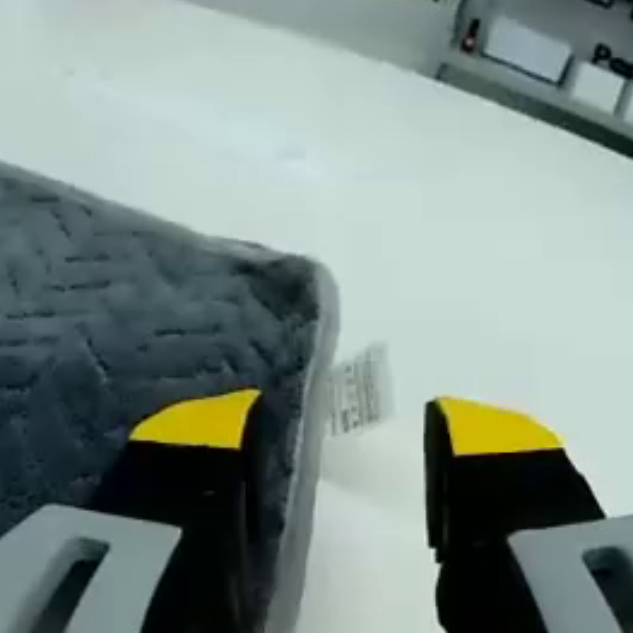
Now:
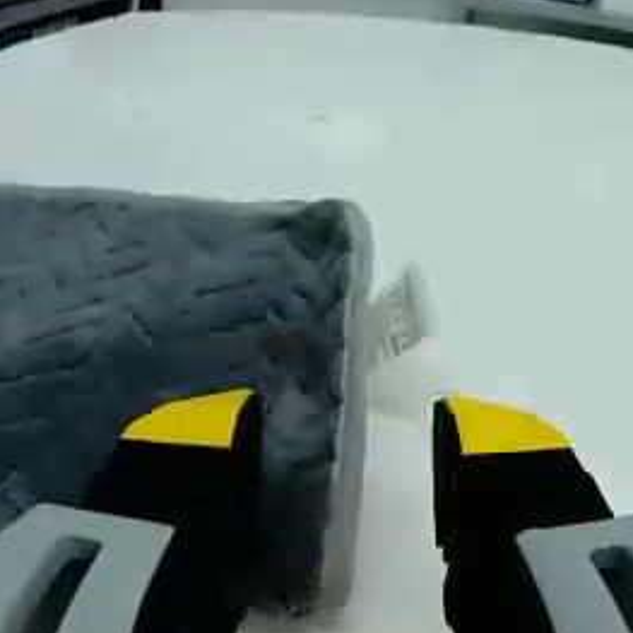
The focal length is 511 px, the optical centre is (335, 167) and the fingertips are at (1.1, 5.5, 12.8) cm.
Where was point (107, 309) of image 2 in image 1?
[60, 327]
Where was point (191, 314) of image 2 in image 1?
[148, 352]
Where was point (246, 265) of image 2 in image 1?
[209, 309]
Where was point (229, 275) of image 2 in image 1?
[191, 317]
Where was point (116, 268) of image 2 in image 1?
[75, 281]
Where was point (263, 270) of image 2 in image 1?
[226, 319]
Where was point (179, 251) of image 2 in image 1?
[142, 277]
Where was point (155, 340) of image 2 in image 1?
[109, 375]
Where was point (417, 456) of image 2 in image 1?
[359, 532]
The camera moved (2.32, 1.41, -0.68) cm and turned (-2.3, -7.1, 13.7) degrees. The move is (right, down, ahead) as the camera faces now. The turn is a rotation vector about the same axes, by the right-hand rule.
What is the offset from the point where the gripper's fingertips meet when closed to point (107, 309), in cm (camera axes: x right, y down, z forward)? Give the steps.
Same point in image 1: (60, 327)
Lens distortion: noticeable, but triangulation still works here
Corrected for the turn = (60, 327) rotated by (2.3, 7.1, -13.7) degrees = (179, 347)
Parallax in x = 179 − 107 = 72 px
Pixels from centre = 179 − 335 = -156 px
Depth = (focal length × move right − pixels from centre × move ahead) ÷ parallax = (511 × 2.32 − (-156) × (-0.68)) ÷ 72 = (1185.52 − 106.08) ÷ 72 = 1079.44 ÷ 72 = 15.0 cm
Right of the camera ≈ -7.4 cm
Down from the camera ≈ 4.6 cm
Offset = (right, down, depth) − fingertips = (-7.4, 4.6, 15.0) − (1.1, 5.5, 12.8) = (-8.5, -0.9, 2.2) cm
Is that point where the fingertips would close? no
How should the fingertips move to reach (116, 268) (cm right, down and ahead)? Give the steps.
Same point in image 1: (75, 281)
Lens distortion: noticeable, but triangulation still works here
Corrected for the turn = (75, 281) rotated by (2.3, 7.1, -13.7) degrees = (181, 302)
Parallax in x = 181 − 116 = 65 px
Pixels from centre = 181 − 335 = -154 px
Depth = (focal length × move right − pixels from centre × move ahead) ÷ parallax = (511 × 2.32 − (-154) × (-0.68)) ÷ 65 = (1185.52 − 104.72) ÷ 65 = 1080.8 ÷ 65 = 16.6 cm
Right of the camera ≈ -7.7 cm
Down from the camera ≈ 3.5 cm
Offset = (right, down, depth) − fingertips = (-7.7, 3.5, 16.6) − (1.1, 5.5, 12.8) = (-8.8, -2.0, 3.8) cm
Is that point where the fingertips would close? no
